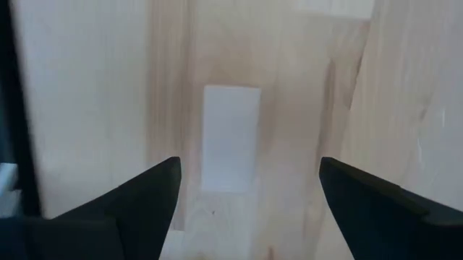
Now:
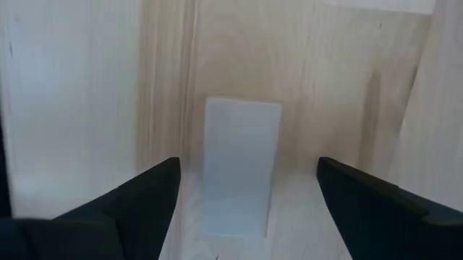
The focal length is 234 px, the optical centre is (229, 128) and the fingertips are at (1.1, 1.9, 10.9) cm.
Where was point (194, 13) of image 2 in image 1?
[192, 17]
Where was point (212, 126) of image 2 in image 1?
[209, 108]
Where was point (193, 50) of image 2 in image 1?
[191, 46]
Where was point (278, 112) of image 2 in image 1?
[258, 95]
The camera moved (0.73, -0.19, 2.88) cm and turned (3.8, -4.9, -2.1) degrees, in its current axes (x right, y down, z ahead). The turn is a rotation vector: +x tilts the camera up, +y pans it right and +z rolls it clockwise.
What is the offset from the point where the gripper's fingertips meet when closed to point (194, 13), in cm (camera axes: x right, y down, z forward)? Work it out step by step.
In image 1: (192, 17)
Lens distortion: small
Corrected for the turn = (192, 17) rotated by (-3.8, 4.9, 2.1) degrees = (217, 35)
Parallax in x = 217 - 194 = 23 px
Pixels from centre = 217 - 229 = -12 px
Depth = (focal length · move right - pixels from centre · move ahead) / parallax = (234 · 0.73 - (-12) · 2.88) / 23 = (170.82 - (-34.56)) / 23 = 205.38 / 23 = 8.9 cm
Right of the camera = (x - centre x) · depth / focal length = (194 - 229) · 8.9 / 234 = -1.3 cm
Down from the camera = (y - centre y) · depth / focal length = (13 - 128) · 8.9 / 234 = -4.4 cm
From the fingertips = (right, down, depth) - fingertips = (-1.3, -4.4, 8.9) - (1.1, 1.9, 10.9) = (-2.4, -6.3, -2.0) cm
Between the fingers? no
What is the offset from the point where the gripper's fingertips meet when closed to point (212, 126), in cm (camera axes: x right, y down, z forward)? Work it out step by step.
In image 1: (209, 108)
Lens distortion: small
Corrected for the turn = (209, 108) rotated by (-3.8, 4.9, 2.1) degrees = (230, 123)
Parallax in x = 230 - 212 = 18 px
Pixels from centre = 230 - 229 = 1 px
Depth = (focal length · move right - pixels from centre · move ahead) / parallax = (234 · 0.73 - 1 · 2.88) / 18 = (170.82 - 2.88) / 18 = 167.94 / 18 = 9.3 cm
Right of the camera = (x - centre x) · depth / focal length = (212 - 229) · 9.3 / 234 = -0.7 cm
Down from the camera = (y - centre y) · depth / focal length = (126 - 128) · 9.3 / 234 = -0.1 cm
From the fingertips = (right, down, depth) - fingertips = (-0.7, -0.1, 9.3) - (1.1, 1.9, 10.9) = (-1.8, -2.0, -1.6) cm
Between the fingers? no
